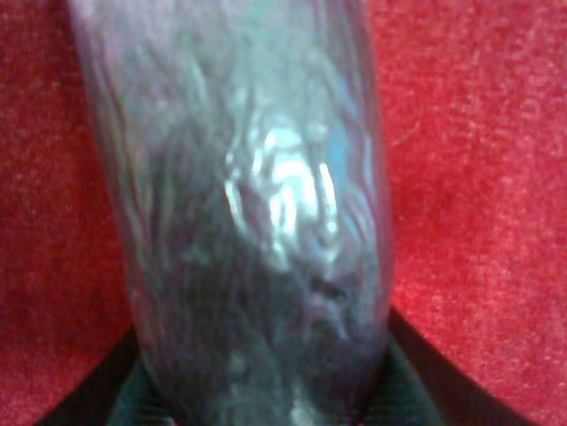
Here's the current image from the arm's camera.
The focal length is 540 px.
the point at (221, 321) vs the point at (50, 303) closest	point at (221, 321)
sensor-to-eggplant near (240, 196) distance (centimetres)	7.4
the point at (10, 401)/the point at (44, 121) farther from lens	point at (10, 401)
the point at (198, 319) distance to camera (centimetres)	8.1
